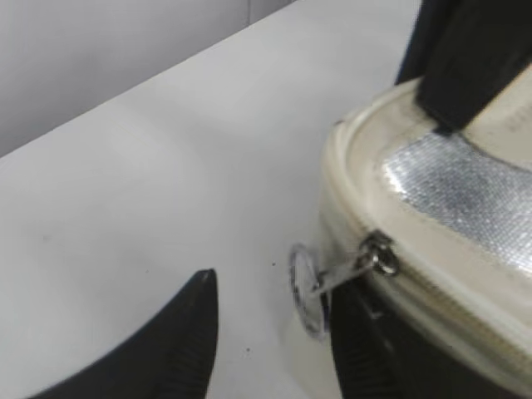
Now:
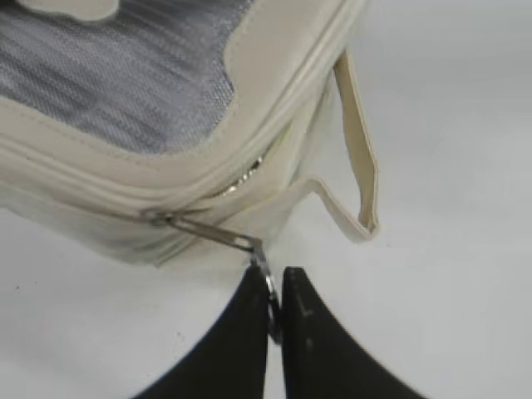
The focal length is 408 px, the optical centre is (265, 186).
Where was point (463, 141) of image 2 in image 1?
out of view
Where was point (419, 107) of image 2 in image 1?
out of view
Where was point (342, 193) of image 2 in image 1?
out of view
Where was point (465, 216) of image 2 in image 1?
out of view
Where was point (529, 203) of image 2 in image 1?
out of view
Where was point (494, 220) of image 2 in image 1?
out of view
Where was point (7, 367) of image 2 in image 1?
out of view
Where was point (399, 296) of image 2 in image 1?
out of view
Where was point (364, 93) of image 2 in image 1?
out of view
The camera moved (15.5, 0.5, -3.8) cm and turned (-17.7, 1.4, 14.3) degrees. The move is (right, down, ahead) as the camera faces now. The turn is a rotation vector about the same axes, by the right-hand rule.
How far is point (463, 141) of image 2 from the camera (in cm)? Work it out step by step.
Match in image 1: out of view, so can't triangulate
Depth ≈ 26.5 cm
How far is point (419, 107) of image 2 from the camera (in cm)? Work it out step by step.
Match in image 1: out of view, so can't triangulate
Depth ≈ 27.8 cm
